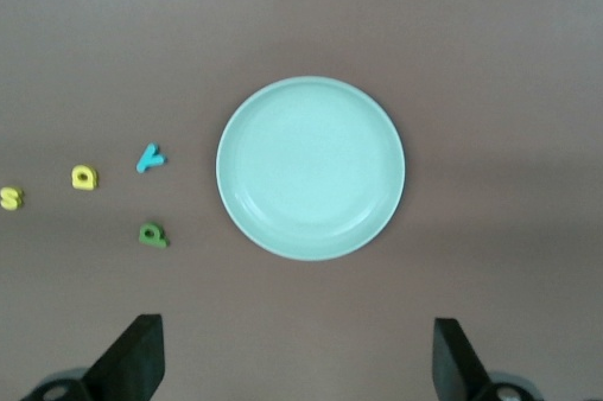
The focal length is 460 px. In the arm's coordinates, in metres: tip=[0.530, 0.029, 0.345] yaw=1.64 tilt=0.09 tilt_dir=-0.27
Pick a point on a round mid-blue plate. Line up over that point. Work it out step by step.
Round mid-blue plate: at (310, 158)
Spot straight below the gripper: (329, 153)
Error right in the picture ≈ -0.020 m
Error up in the picture ≈ -0.006 m
Picture right, in the arm's axes = (cos(yaw), sin(yaw)) = (cos(1.64), sin(1.64)) = (-0.069, 0.998)
Picture up, in the arm's axes = (-sin(yaw), cos(yaw)) = (-0.998, -0.069)
Move = error right · picture right + error up · picture up = -0.020 · (-0.069, 0.998) + (-0.006) · (-0.998, -0.069) = (0.007, -0.020) m
Target = tip + move = (0.530, 0.029) + (0.007, -0.020) = (0.537, 0.009) m
Length of the move = √(0.007² + (-0.020)²) = 0.021 m
Lined up already (within 0.02 m)? 0.021 ≥ 0.02, so no
